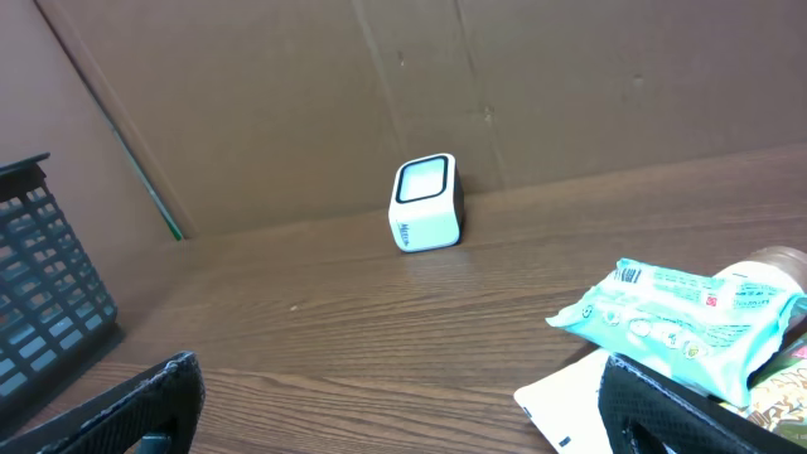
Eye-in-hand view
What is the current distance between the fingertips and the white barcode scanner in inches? About 17.3 in.
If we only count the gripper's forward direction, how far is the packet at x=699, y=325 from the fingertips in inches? About 4.5 in.
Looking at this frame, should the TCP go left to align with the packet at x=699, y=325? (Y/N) N.
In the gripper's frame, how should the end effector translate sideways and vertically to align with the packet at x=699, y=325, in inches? 6.7 in to the right, 3.0 in down.
